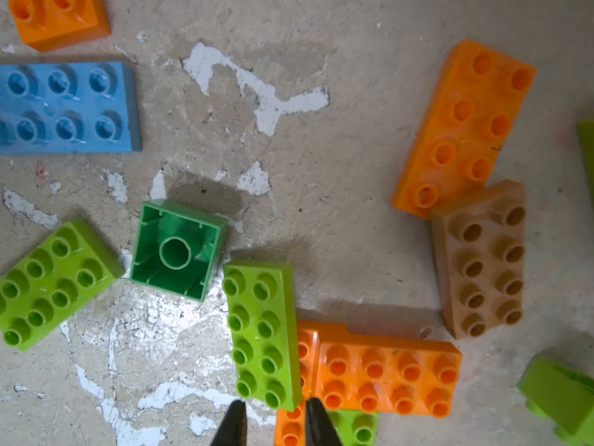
> What translation, sideways and vertical only, points the jaws at the lime green brick seen at 61,276? Give it in cm. A rough figure will do. Say it as you would aloud.
ten centimetres left, two centimetres up
> Left/right offset of the blue brick seen at 44,107 with respect to the end effector? Give it in cm. A rough figure will do. Say it as you would aloud.
nine centimetres left
> wrist camera vertical offset from the tool axis to the blue brick seen at 44,107
Give it in cm. A rough figure will do. Say it as you would aloud.
eight centimetres up
